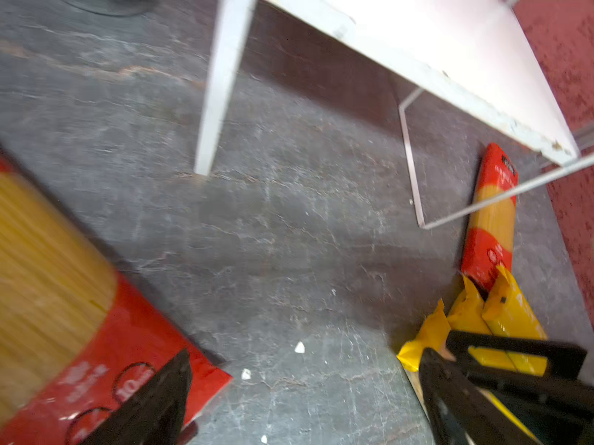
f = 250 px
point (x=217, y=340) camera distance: 0.19 meters
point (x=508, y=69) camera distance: 0.19 meters
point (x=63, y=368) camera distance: 0.14 meters
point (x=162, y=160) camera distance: 0.22 meters
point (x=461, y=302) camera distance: 0.30 meters
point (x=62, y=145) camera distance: 0.19 meters
